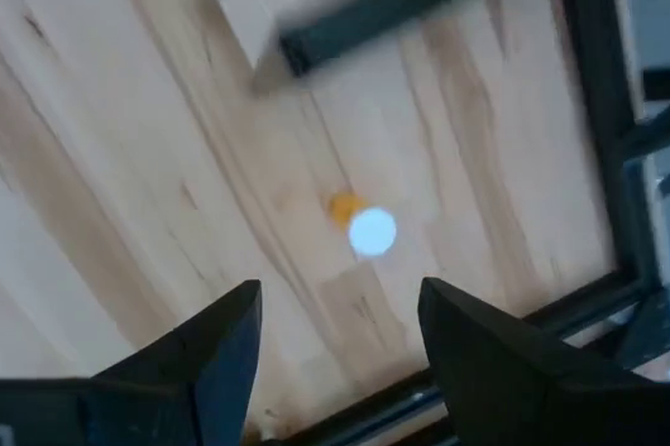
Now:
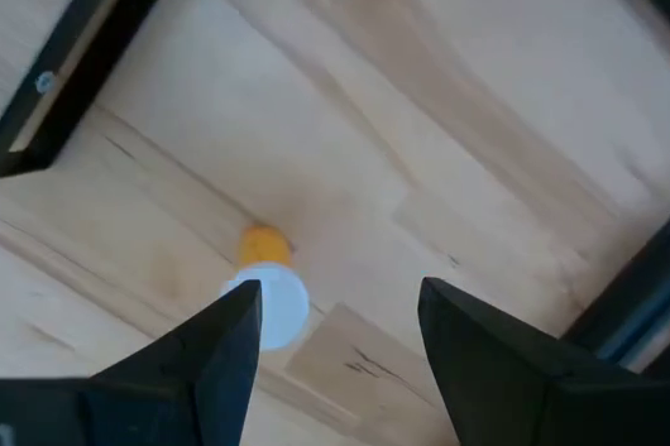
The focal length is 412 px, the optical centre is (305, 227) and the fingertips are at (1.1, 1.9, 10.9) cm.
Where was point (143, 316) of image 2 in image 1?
[257, 216]
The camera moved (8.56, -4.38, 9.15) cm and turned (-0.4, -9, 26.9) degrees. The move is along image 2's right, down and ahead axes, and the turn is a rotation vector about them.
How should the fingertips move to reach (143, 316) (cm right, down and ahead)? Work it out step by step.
Same point in image 1: (257, 216)
Lens distortion: small
With the camera's turn undone = (257, 216) rotated by (0.4, 9, -26.9) degrees = (319, 221)
Disparity in x = 319 - 143 = 176 px
Pixels from centre = 319 - 305 = 14 px
Depth = (focal length * move right - pixels from centre * move ahead) / disparity = (412 * 8.56 - 14 * 9.15) / 176 = (3526.72 - 128.1) / 176 = 3398.62 / 176 = 19.3 cm
Right of the camera = (x - centre x) * depth / focal length = (143 - 305) * 19.3 / 412 = -7.6 cm
Down from the camera = (y - centre y) * depth / focal length = (316 - 227) * 19.3 / 412 = 4.2 cm
Offset = (right, down, depth) - fingertips = (-7.6, 4.2, 19.3) - (1.1, 1.9, 10.9) = (-8.7, 2.3, 8.4) cm
Is that point where the fingertips would close? no
